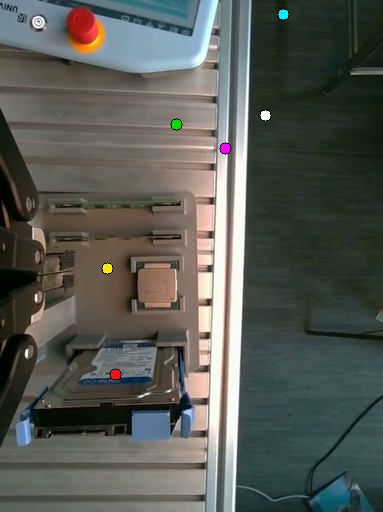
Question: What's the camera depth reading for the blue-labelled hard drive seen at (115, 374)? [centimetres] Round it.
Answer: 26

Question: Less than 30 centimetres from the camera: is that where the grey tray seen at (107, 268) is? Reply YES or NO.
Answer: NO

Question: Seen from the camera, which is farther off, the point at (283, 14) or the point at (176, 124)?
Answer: point at (283, 14)

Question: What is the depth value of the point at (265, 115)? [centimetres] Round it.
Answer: 121

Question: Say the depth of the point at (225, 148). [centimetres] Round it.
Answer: 37

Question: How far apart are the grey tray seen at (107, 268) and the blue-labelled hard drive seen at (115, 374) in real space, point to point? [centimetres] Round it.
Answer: 13

